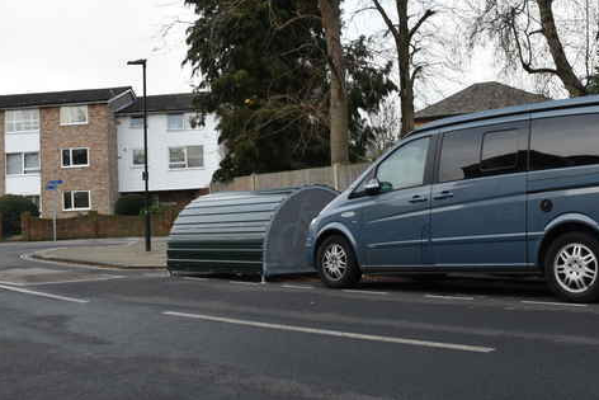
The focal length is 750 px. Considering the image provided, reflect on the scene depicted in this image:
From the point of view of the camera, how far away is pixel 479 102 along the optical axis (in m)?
61.0

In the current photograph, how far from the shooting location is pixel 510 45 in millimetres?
16244

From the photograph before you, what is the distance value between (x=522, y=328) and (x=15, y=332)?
5.53 metres

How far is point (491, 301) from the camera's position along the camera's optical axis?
9.03 meters

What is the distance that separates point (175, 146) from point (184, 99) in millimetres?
3733

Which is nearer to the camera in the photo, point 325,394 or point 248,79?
point 325,394

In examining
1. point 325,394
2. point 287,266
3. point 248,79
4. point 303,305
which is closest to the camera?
point 325,394

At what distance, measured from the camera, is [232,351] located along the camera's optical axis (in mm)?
6719

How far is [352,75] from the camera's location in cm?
2626

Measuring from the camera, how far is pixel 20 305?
1127 cm

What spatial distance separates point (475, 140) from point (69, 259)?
15.6m

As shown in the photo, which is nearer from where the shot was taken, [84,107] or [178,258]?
[178,258]

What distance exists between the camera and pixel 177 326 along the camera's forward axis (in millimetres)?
8256

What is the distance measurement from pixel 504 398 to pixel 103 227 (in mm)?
40918

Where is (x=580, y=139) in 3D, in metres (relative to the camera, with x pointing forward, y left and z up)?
(8.47, -3.21, 0.70)

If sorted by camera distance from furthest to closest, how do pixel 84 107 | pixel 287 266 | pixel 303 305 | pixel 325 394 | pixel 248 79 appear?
pixel 84 107 > pixel 248 79 > pixel 287 266 > pixel 303 305 > pixel 325 394

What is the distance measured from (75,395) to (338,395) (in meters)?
1.92

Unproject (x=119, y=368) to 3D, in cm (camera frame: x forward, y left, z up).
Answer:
(630, 147, -138)

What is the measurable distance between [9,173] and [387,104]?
112ft

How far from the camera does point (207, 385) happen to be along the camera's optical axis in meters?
5.51

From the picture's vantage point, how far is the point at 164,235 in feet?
137

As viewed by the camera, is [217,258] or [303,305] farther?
[217,258]

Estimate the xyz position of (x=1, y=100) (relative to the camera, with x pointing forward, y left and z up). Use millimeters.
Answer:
(54593, 21272, 7107)
